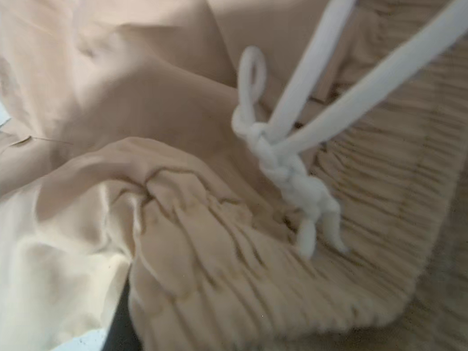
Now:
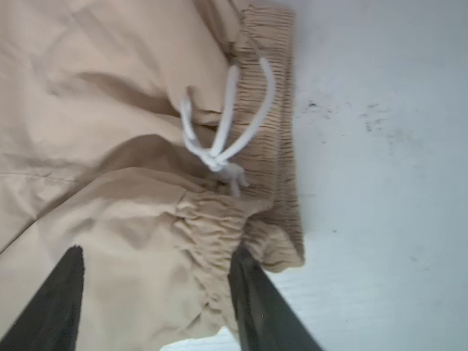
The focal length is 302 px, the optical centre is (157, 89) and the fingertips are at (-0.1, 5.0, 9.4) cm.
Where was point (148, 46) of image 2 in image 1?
out of view
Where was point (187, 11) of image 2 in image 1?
out of view
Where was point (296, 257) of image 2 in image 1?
out of view
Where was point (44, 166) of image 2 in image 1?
[88, 137]
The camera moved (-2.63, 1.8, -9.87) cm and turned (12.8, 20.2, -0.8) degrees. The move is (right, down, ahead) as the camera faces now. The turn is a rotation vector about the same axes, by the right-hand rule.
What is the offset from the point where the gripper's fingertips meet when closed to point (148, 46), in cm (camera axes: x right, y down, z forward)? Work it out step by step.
In image 1: out of view, so can't triangulate
Depth ≈ 25.7 cm
Right of the camera ≈ -0.8 cm
Down from the camera ≈ -3.5 cm
Offset = (right, down, depth) - fingertips = (-0.8, -3.5, 25.7) - (-0.1, 5.0, 9.4) = (-0.7, -8.5, 16.3) cm
Would closing now pinch that exact spot? no
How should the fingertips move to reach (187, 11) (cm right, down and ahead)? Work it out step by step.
In image 1: out of view, so can't triangulate
Depth ≈ 23.3 cm
Right of the camera ≈ 2.3 cm
Down from the camera ≈ -5.7 cm
Offset = (right, down, depth) - fingertips = (2.3, -5.7, 23.3) - (-0.1, 5.0, 9.4) = (2.4, -10.7, 13.9) cm
Would closing now pinch that exact spot? no
